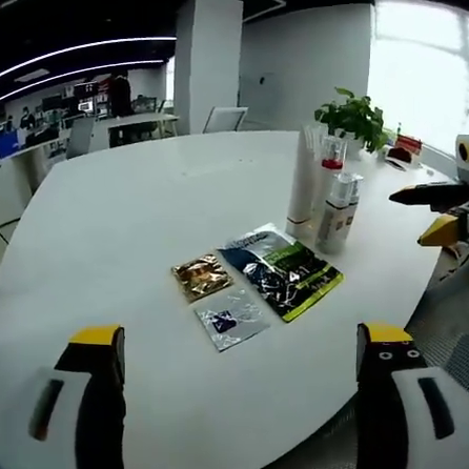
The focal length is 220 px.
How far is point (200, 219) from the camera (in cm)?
40.1
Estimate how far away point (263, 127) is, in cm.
328.5
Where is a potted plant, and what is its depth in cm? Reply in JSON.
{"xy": [351, 121], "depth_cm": 84.3}
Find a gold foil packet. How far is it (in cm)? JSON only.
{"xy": [201, 277], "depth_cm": 28.2}
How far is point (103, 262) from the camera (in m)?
0.287
